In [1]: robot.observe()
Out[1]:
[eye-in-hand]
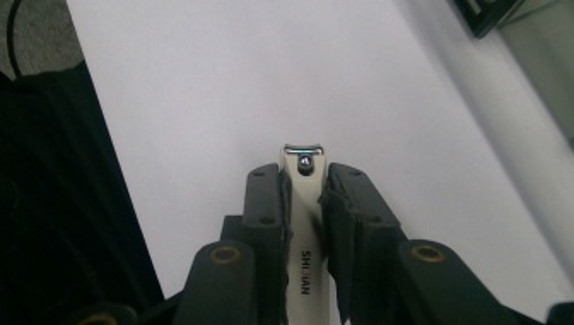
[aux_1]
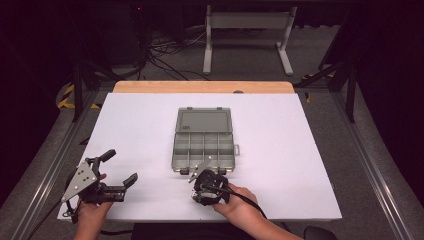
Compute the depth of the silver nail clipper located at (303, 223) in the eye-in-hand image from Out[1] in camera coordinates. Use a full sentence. The photo places the silver nail clipper located at (303, 223) in the eye-in-hand image from Out[1] at a depth of 9.1 cm.
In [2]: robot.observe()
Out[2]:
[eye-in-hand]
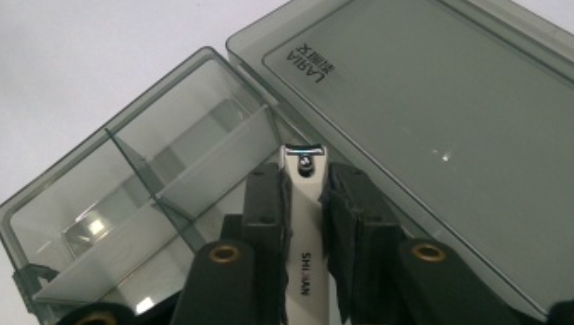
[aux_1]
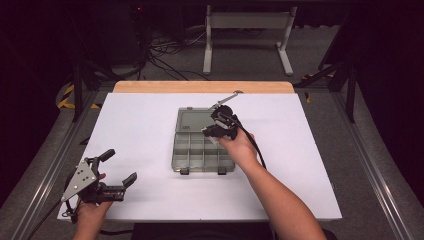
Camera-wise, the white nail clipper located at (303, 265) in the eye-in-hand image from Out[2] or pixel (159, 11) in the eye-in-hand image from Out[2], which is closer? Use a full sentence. Of the white nail clipper located at (303, 265) in the eye-in-hand image from Out[2] and pixel (159, 11) in the eye-in-hand image from Out[2], the one in front from the camera's view is the white nail clipper located at (303, 265) in the eye-in-hand image from Out[2].
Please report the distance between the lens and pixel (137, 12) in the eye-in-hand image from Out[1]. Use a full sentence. From the look of it, pixel (137, 12) in the eye-in-hand image from Out[1] is 14.7 cm from the camera.
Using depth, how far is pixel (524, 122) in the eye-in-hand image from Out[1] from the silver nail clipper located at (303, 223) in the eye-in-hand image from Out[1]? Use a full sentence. The silver nail clipper located at (303, 223) in the eye-in-hand image from Out[1] lies at a distance from pixel (524, 122) in the eye-in-hand image from Out[1] of about 8.9 cm.
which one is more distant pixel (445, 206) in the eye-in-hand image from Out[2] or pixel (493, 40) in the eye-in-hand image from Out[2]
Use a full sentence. Of pixel (445, 206) in the eye-in-hand image from Out[2] and pixel (493, 40) in the eye-in-hand image from Out[2], the one with the larger depth is pixel (493, 40) in the eye-in-hand image from Out[2].
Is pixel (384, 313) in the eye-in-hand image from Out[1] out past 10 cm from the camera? no
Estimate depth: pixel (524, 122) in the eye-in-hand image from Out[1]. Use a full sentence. Looking through the camera, pixel (524, 122) in the eye-in-hand image from Out[1] is about 12.7 cm away.
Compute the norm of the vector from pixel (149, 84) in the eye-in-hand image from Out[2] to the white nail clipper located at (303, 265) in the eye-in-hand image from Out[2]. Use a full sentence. The distance separating pixel (149, 84) in the eye-in-hand image from Out[2] and the white nail clipper located at (303, 265) in the eye-in-hand image from Out[2] is roughly 18.5 cm.
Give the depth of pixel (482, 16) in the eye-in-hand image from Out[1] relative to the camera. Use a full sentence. From the lens, pixel (482, 16) in the eye-in-hand image from Out[1] is about 12.0 cm away.
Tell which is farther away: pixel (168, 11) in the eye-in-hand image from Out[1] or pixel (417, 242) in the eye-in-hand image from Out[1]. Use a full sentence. Seen from the camera, of pixel (168, 11) in the eye-in-hand image from Out[1] and pixel (417, 242) in the eye-in-hand image from Out[1] the further one is pixel (168, 11) in the eye-in-hand image from Out[1].
